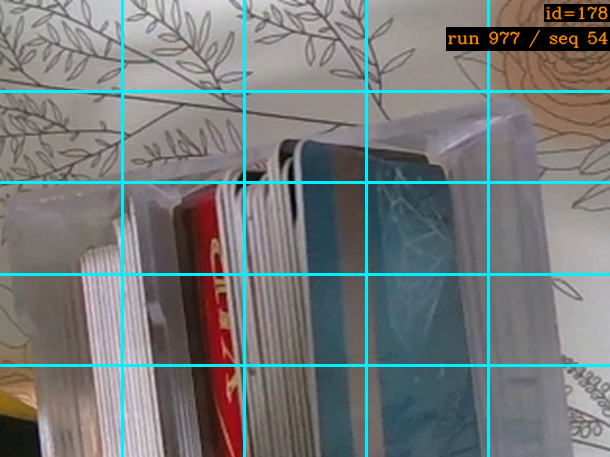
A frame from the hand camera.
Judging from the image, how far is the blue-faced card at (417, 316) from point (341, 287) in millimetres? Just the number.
18
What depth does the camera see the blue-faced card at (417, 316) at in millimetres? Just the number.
108
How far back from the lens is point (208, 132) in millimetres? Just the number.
184
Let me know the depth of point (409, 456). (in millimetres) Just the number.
105
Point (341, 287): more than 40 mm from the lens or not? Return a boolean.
true
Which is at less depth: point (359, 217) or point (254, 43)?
point (359, 217)
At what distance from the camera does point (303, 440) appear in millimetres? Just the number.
92
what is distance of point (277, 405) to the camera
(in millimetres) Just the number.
93
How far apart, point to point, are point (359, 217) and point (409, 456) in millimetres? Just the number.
34
